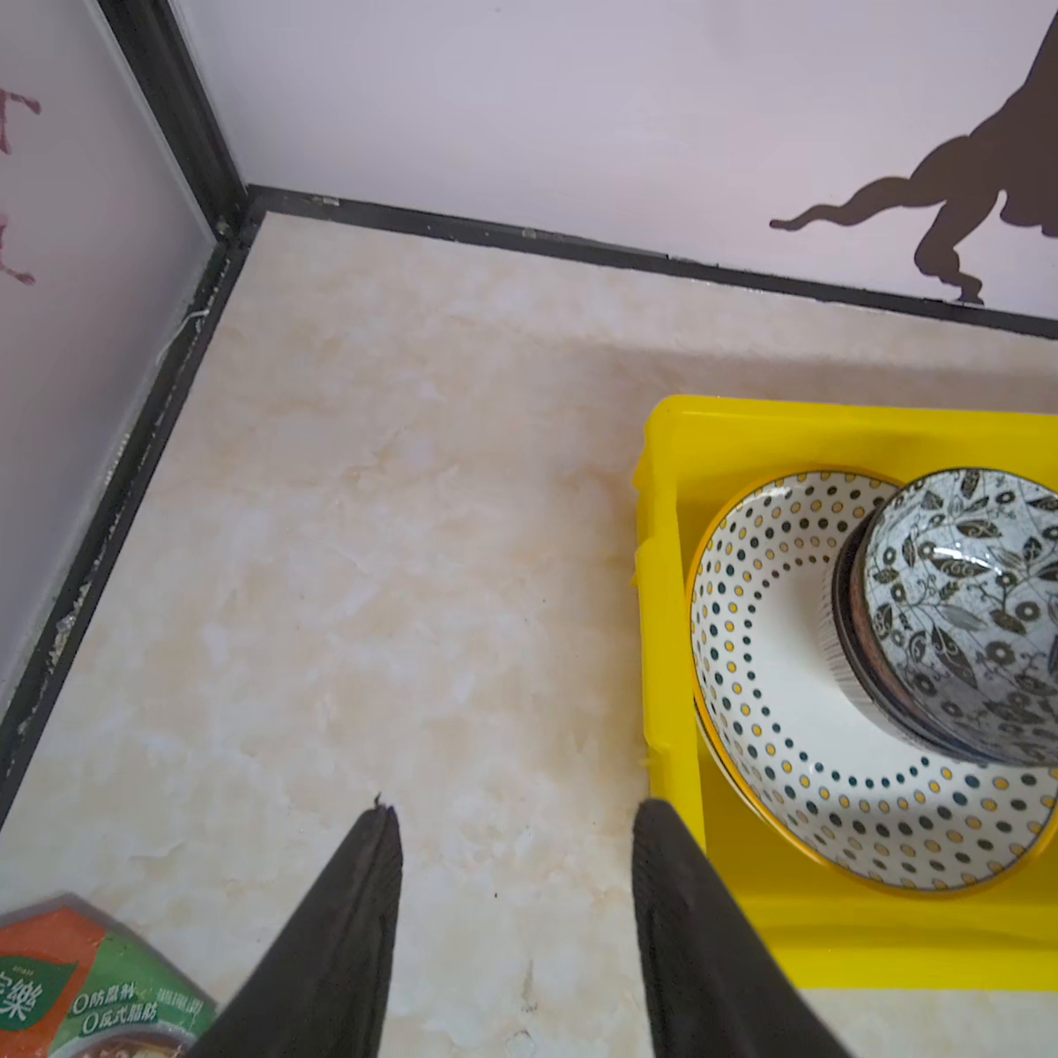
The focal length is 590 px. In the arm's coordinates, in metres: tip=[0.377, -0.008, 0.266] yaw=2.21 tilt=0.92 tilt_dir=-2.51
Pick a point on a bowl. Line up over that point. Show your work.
Bowl: at (1011, 614)
Spot straight below the gripper: (496, 827)
Error right in the image ≈ 0.246 m
Error up in the image ≈ 0.085 m
Image right, in the arm's axes = (cos(yaw), sin(yaw)) = (cos(2.21), sin(2.21)) = (-0.597, 0.803)
Image up, in the arm's axes = (-sin(yaw), cos(yaw)) = (-0.803, -0.597)
Move = error right × image right + error up × image up = 0.246 × (-0.597, 0.803) + 0.085 × (-0.803, -0.597) = (-0.215, 0.147) m
New position = tip + move = (0.377, -0.008) + (-0.215, 0.147) = (0.162, 0.139) m
Distance to move = √((-0.215)² + 0.147²) = 0.260 m
Already lined up (within 0.02 m)? 0.260 ≥ 0.02, so no
